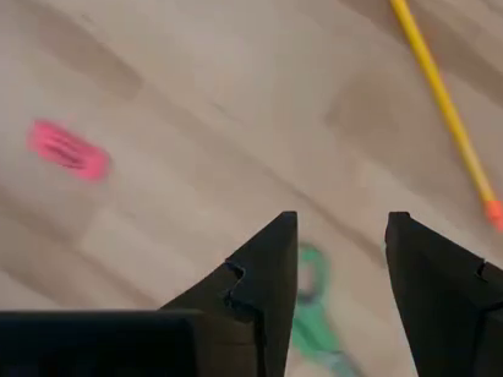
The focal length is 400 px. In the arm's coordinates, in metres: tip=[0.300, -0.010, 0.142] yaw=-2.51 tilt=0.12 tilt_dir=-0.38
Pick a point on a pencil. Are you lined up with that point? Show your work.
Pencil: at (496, 211)
Where the gripper would land: (339, 127)
Error right in the picture ≈ 0.107 m
Error up in the picture ≈ -0.055 m
Picture right, in the arm's axes = (cos(yaw), sin(yaw)) = (cos(-2.51), sin(-2.51)) = (-0.807, -0.590)
Picture up, in the arm's axes = (-sin(yaw), cos(yaw)) = (0.590, -0.807)
Move = error right × picture right + error up × picture up = 0.107 × (-0.807, -0.590) + (-0.055) × (0.590, -0.807) = (-0.119, -0.019) m
Goal = tip + move = (0.300, -0.010) + (-0.119, -0.019) = (0.181, -0.029) m
Length of the move = √((-0.119)² + (-0.019)²) = 0.121 m
Lined up (within 0.02 m)? 0.121 ≥ 0.02, so no
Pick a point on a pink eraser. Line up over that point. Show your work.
Pink eraser: at (65, 149)
Where the gripper would land: (339, 127)
Error right in the picture ≈ -0.179 m
Error up in the picture ≈ -0.016 m
Picture right, in the arm's axes = (cos(yaw), sin(yaw)) = (cos(-2.51), sin(-2.51)) = (-0.807, -0.590)
Picture up, in the arm's axes = (-sin(yaw), cos(yaw)) = (0.590, -0.807)
Move = error right × picture right + error up × picture up = -0.179 × (-0.807, -0.590) + (-0.016) × (0.590, -0.807) = (0.135, 0.119) m
Goal = tip + move = (0.300, -0.010) + (0.135, 0.119) = (0.435, 0.109) m
Length of the move = √(0.135² + 0.119²) = 0.180 m
Lined up already (within 0.02 m)? 0.180 ≥ 0.02, so no
